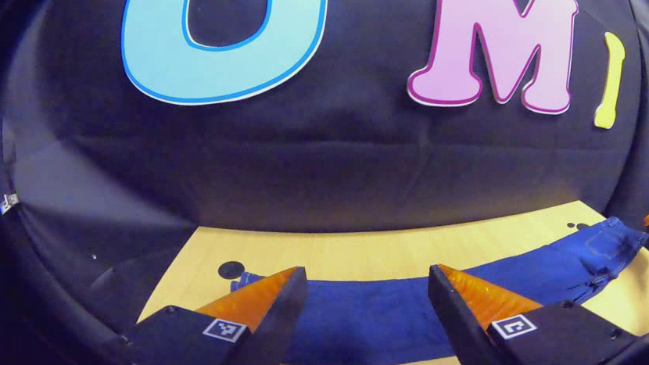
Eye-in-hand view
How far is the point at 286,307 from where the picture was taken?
About 11.3 centimetres.
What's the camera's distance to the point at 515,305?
About 7.4 centimetres.
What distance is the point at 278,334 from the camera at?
Looks like 9.4 centimetres.
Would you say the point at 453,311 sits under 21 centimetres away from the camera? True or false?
True
